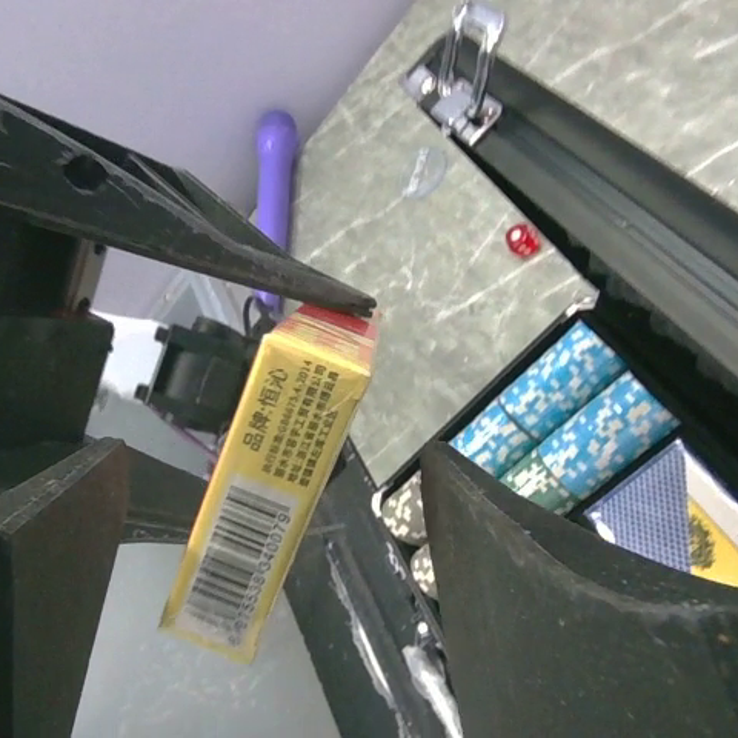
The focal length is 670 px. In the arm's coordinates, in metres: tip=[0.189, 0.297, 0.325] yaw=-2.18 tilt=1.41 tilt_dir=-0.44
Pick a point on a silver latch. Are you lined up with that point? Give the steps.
Silver latch: at (465, 71)
Spot straight below the gripper: (709, 591)
Error right in the image ≈ 0.035 m (measured parallel to the ground, though from here the point appears left of the landing spot)
Error up in the image ≈ 0.137 m
Image right, in the arm's axes = (cos(yaw), sin(yaw)) = (cos(-2.18), sin(-2.18)) = (-0.572, -0.820)
Image up, in the arm's axes = (-sin(yaw), cos(yaw)) = (0.820, -0.572)
Move = error right × image right + error up × image up = 0.035 × (-0.572, -0.820) + 0.137 × (0.820, -0.572) = (0.092, -0.107) m
New position = tip + move = (0.189, 0.297) + (0.092, -0.107) = (0.281, 0.190) m
Distance to move = √(0.092² + (-0.107)²) = 0.141 m
Lined up (within 0.02 m)? 0.141 ≥ 0.02, so no
